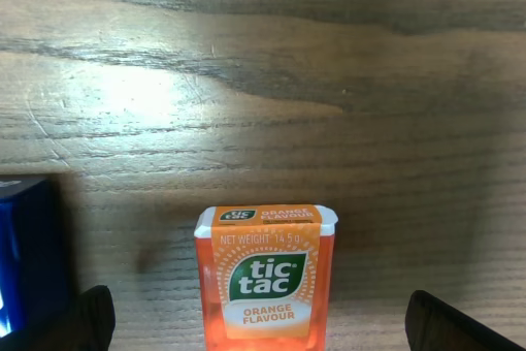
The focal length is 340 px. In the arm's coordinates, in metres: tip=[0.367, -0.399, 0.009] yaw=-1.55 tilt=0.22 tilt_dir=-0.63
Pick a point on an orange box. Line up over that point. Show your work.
Orange box: at (265, 243)
Going straight down, the gripper lands at: (253, 310)
Error right in the image ≈ 0.002 m
Error up in the image ≈ 0.024 m
Image right, in the arm's axes = (cos(yaw), sin(yaw)) = (cos(-1.55), sin(-1.55)) = (0.021, -1.000)
Image up, in the arm's axes = (-sin(yaw), cos(yaw)) = (1.000, 0.021)
Move = error right · image right + error up · image up = 0.002 · (0.021, -1.000) + 0.024 · (1.000, 0.021) = (0.024, -0.001) m
New position = tip + move = (0.367, -0.399) + (0.024, -0.001) = (0.391, -0.400) m
Length of the move = √(0.024² + (-0.001)²) = 0.024 m
Lined up already (within 0.02 m)? 0.024 ≥ 0.02, so no
